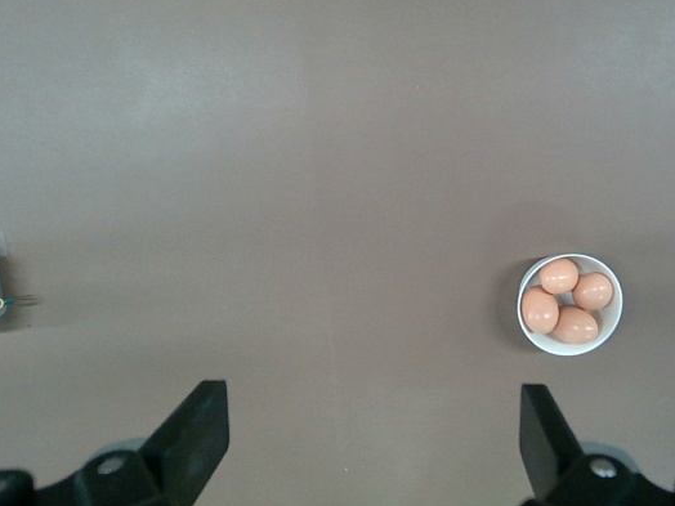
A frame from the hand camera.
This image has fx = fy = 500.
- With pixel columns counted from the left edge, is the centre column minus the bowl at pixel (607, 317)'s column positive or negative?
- Negative
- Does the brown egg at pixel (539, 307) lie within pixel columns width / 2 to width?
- Yes
